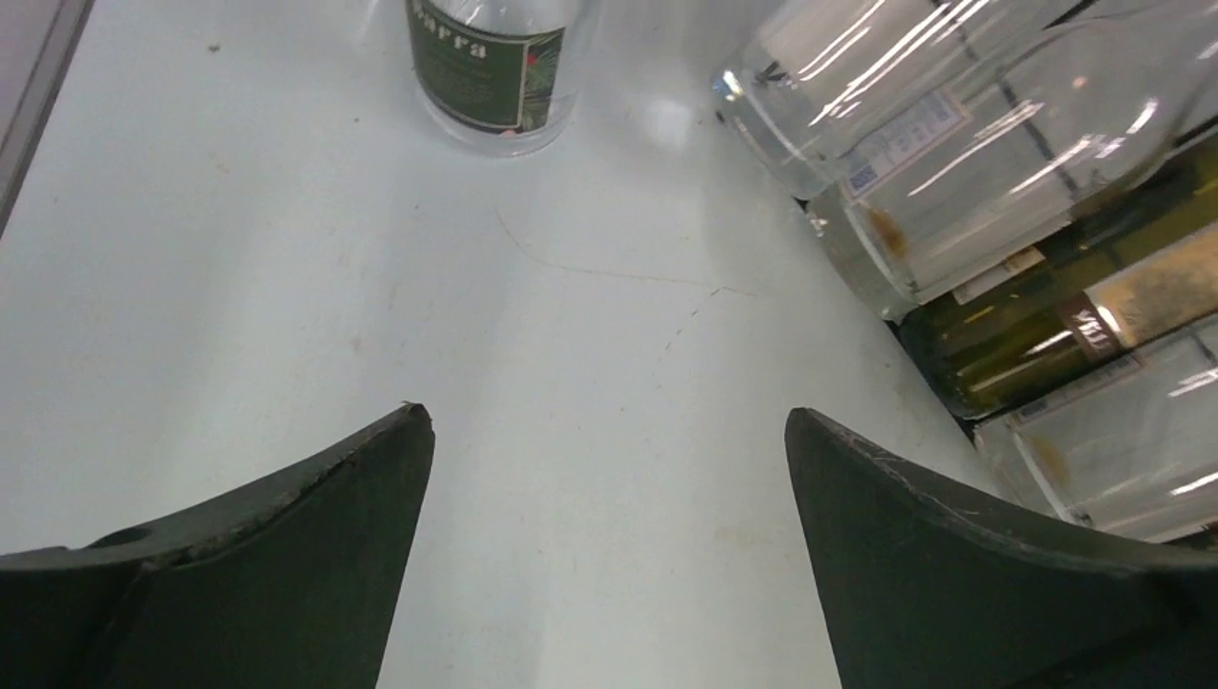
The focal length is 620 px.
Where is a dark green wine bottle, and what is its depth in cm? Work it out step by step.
Pixel: (1118, 283)
Opposite edges: (1055, 235), (1122, 349)
Span in the image = √((1122 - 1055)² + (349 - 235)²) = 132 px
Actual span ≈ 6.5 cm
Depth = focal length × actual span / span in the image = 620 × 6.5 / 132 = 30.5 cm
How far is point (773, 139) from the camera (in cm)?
31.9
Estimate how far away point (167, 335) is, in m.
0.306
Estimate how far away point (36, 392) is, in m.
0.289
